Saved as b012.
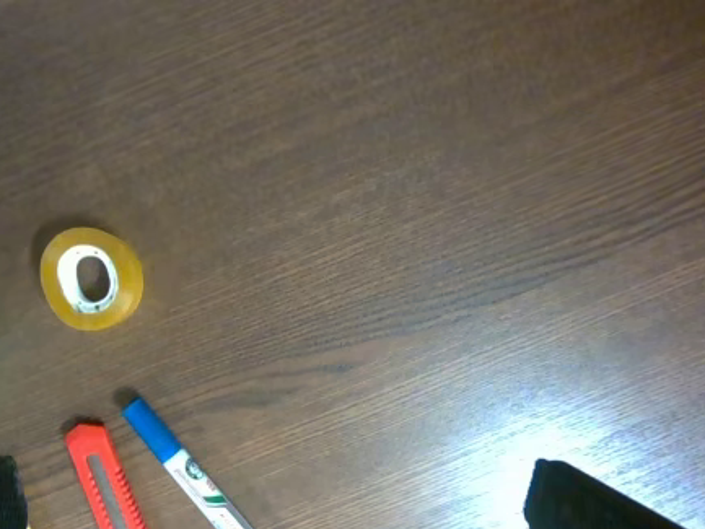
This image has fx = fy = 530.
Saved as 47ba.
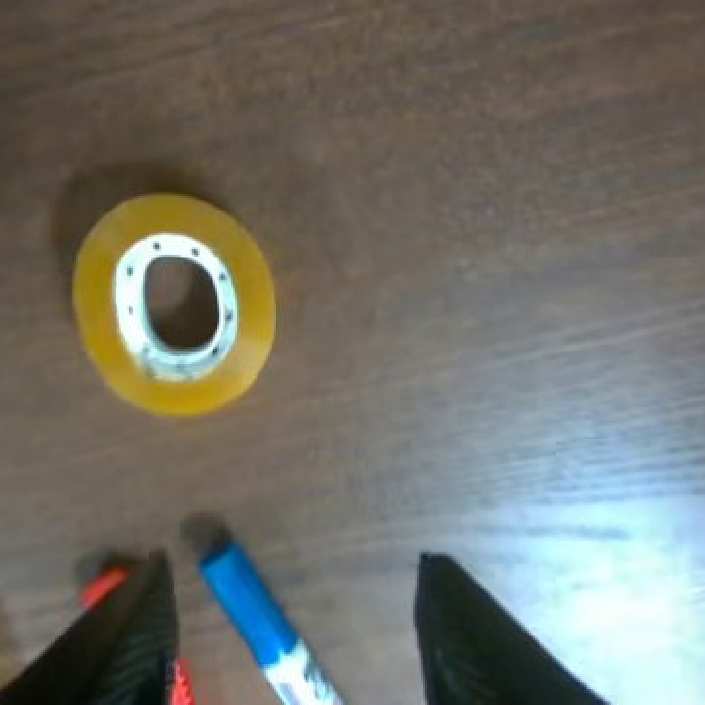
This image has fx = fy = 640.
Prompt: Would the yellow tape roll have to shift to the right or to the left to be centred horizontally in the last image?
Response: right

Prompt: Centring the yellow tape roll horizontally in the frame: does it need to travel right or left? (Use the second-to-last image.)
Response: right

